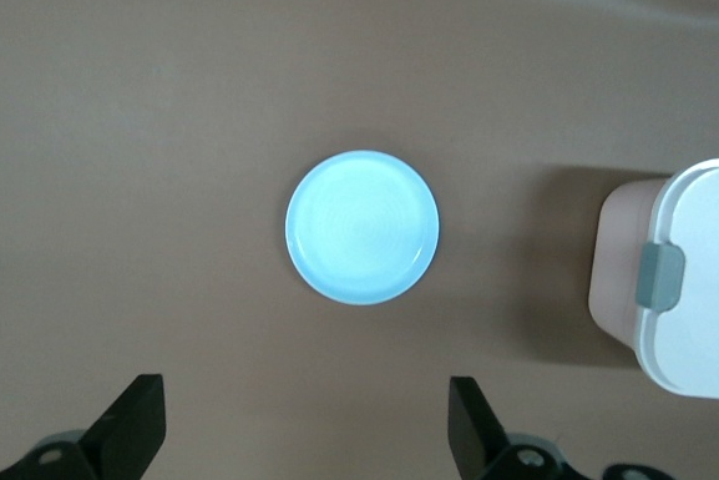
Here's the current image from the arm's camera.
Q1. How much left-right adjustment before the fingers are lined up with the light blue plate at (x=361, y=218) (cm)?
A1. right by 4.1cm

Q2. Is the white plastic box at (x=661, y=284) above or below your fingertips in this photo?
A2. above

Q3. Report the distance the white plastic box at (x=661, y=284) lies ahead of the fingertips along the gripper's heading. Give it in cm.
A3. 29.6cm

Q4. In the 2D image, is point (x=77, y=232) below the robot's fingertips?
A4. no

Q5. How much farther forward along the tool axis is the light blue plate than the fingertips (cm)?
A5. 43.8cm

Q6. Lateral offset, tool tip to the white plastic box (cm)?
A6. right by 32.2cm

